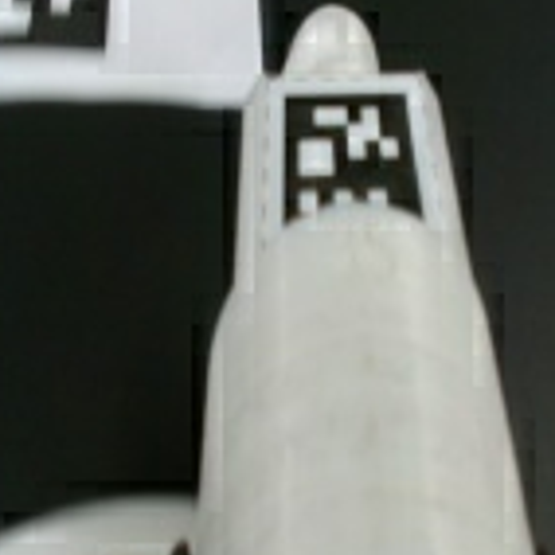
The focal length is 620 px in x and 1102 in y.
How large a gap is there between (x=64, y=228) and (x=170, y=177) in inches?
1.19

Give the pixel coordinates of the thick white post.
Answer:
(357,365)

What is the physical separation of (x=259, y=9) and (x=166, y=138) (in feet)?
0.15

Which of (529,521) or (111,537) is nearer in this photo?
(111,537)

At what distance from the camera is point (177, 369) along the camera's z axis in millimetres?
167

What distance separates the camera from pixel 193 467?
159 mm

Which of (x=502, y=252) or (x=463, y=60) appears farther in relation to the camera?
(x=463, y=60)

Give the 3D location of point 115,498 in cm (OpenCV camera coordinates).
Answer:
(-4.0, 3.0, 15.5)

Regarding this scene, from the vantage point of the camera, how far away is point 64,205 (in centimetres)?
18.0

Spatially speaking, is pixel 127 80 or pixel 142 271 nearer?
pixel 142 271

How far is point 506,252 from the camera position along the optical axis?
0.19 meters

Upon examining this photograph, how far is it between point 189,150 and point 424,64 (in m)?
0.08

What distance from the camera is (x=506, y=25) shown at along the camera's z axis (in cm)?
22.4

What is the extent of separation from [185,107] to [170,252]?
0.103ft

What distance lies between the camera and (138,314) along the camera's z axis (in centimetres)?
17.1

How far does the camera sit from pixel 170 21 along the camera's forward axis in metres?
0.21

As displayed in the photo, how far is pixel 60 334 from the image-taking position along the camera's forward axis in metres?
0.17

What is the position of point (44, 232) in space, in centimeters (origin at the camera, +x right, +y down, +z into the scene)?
(-6.4, -0.7, 17.7)
